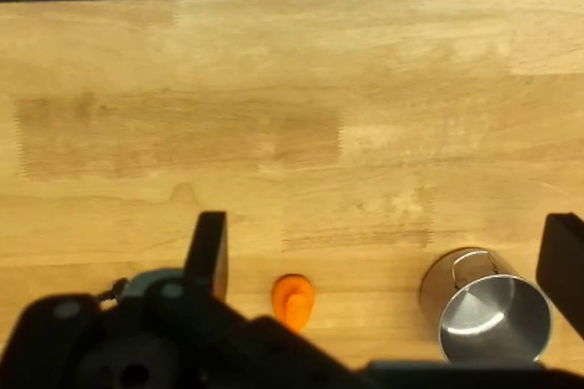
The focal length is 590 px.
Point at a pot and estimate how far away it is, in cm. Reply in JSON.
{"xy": [498, 319], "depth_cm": 54.5}
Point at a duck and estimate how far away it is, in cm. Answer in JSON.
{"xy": [292, 301], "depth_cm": 51.5}
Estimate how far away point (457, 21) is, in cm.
48.3
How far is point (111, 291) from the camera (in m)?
0.531
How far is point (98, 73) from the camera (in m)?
0.486
